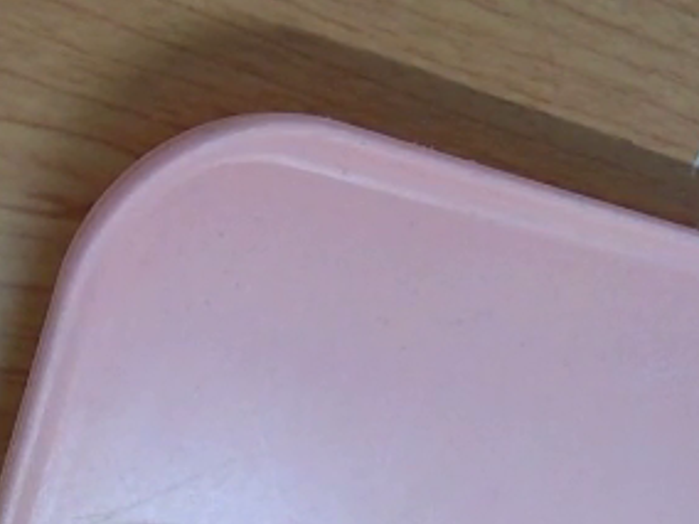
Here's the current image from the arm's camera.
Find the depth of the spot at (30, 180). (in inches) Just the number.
5.6
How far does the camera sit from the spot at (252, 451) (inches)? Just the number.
6.9
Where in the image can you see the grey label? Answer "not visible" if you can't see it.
not visible
